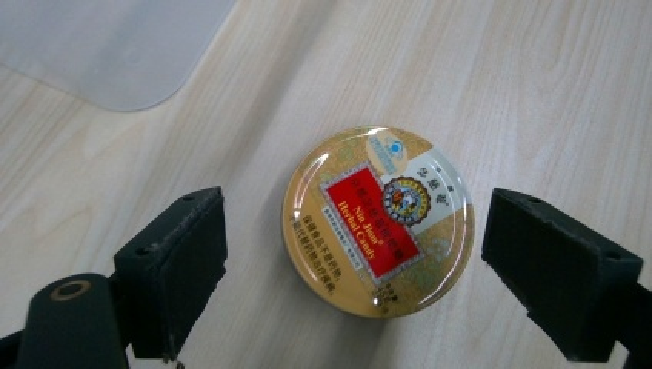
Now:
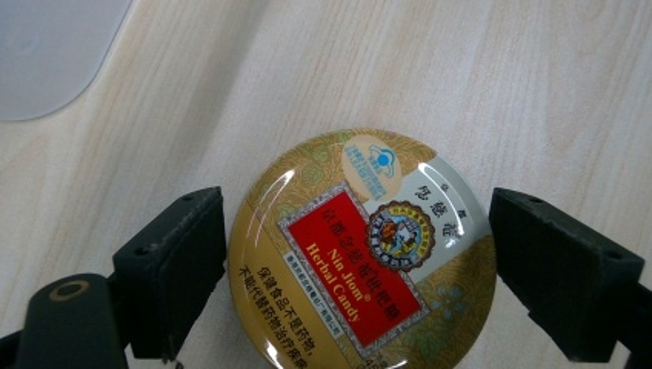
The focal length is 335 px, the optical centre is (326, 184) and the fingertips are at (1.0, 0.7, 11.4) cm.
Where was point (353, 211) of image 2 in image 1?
[372, 181]
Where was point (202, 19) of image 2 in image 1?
[264, 48]
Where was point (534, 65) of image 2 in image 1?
[507, 97]
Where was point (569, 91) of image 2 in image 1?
[533, 118]
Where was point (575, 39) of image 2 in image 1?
[537, 81]
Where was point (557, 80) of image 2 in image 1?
[524, 110]
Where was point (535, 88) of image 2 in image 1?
[508, 113]
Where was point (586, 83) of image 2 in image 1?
[546, 113]
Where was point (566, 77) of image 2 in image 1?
[531, 108]
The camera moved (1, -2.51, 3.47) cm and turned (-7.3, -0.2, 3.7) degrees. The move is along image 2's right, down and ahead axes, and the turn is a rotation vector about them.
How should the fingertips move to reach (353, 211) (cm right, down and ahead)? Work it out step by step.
In image 1: (372, 181)
Lens distortion: small
With the camera's turn undone = (372, 181) rotated by (7.3, 0.2, -3.7) degrees = (372, 135)
Shift in y = 135 − 211 = -76 px
Pixels from centre = 135 − 184 = -49 px
Depth = (focal length × move down − pixels from centre × move ahead) / shift = (335 × (-2.51) − (-49) × 3.47) / (-76) = (-840.85 − (-170.03)) / (-76) = -670.82 / (-76) = 8.8 cm
Right of the camera = (x − centre x) × depth / focal length = (353 − 326) × 8.8 / 335 = 0.7 cm
Down from the camera = (y − centre y) × depth / focal length = (211 − 184) × 8.8 / 335 = 0.7 cm
From the fingertips = (right, down, depth) − fingertips = (0.7, 0.7, 8.8) − (1.0, 0.7, 11.4) = (-0.3, 0.0, -2.6) cm
Would closing now pinch that exact spot? yes
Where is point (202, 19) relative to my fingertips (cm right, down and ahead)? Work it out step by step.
In image 1: (264, 48)
Lens distortion: small
With the camera's turn undone = (264, 48) rotated by (7.3, 0.2, -3.7) degrees = (251, 0)
Shift in x = 251 − 202 = 49 px
Pixels from centre = 251 − 326 = -75 px
Depth = (focal length × move right − pixels from centre × move ahead) / shift = (335 × 1 − (-75) × 3.47) / 49 = (335 − (-260.25)) / 49 = 595.25 / 49 = 12.1 cm
Right of the camera = (x − centre x) × depth / focal length = (202 − 326) × 12.1 / 335 = -4.5 cm
Down from the camera = (y − centre y) × depth / focal length = (19 − 184) × 12.1 / 335 = -6.0 cm
From the fingertips = (right, down, depth) − fingertips = (-4.5, -6.0, 12.1) − (1.0, 0.7, 11.4) = (-5.5, -6.7, 0.7) cm
Would closing now pinch that exact spot? no
